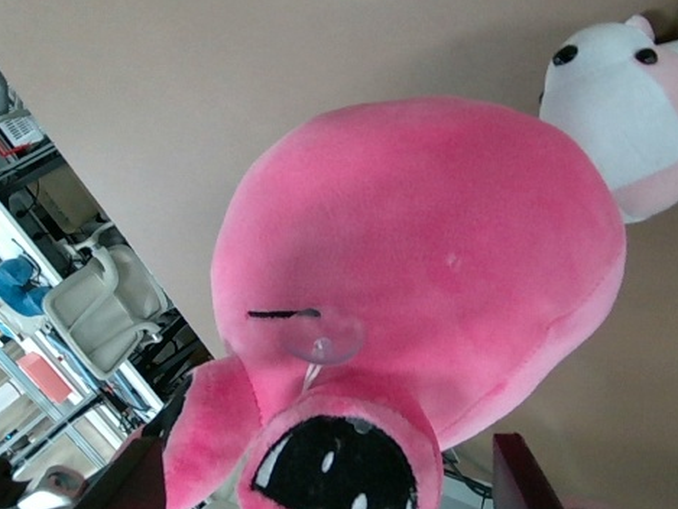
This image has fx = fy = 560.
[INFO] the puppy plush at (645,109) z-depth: 28.1 centimeters.
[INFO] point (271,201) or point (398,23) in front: Point (271,201).
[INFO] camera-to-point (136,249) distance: 137.3 centimeters.
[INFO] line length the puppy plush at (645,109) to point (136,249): 127.0 centimeters.
